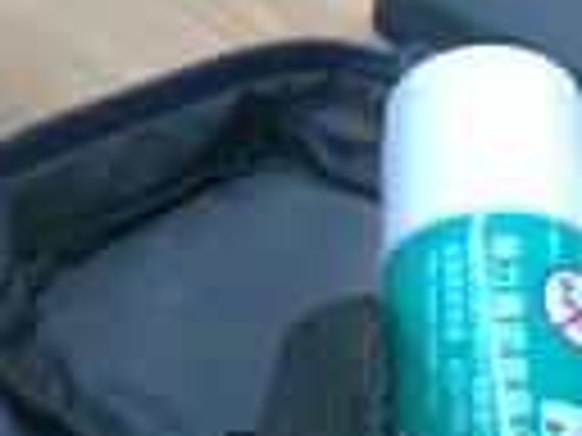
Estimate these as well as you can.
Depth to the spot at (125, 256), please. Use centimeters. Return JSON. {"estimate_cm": 23.3}
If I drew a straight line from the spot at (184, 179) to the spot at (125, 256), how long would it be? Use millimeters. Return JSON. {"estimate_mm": 24}
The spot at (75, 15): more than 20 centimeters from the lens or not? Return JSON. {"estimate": true}
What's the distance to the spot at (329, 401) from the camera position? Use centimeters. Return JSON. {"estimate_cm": 8.2}
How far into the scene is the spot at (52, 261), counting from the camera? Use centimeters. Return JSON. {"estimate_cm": 22.8}
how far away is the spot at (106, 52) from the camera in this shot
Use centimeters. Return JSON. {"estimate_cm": 31.7}
